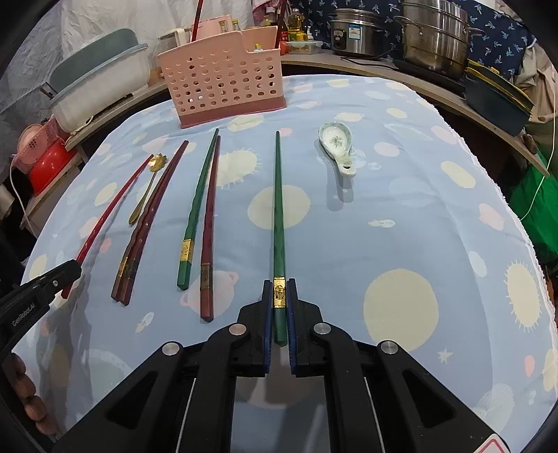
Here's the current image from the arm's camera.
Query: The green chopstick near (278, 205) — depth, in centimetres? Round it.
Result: approx. 17 centimetres
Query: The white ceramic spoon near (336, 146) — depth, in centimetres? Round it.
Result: approx. 22 centimetres
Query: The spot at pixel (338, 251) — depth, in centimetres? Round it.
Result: approx. 14 centimetres
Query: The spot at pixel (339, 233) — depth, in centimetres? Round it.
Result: approx. 15 centimetres
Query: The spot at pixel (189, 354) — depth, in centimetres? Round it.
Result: approx. 6 centimetres
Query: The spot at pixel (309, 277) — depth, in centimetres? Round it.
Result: approx. 14 centimetres
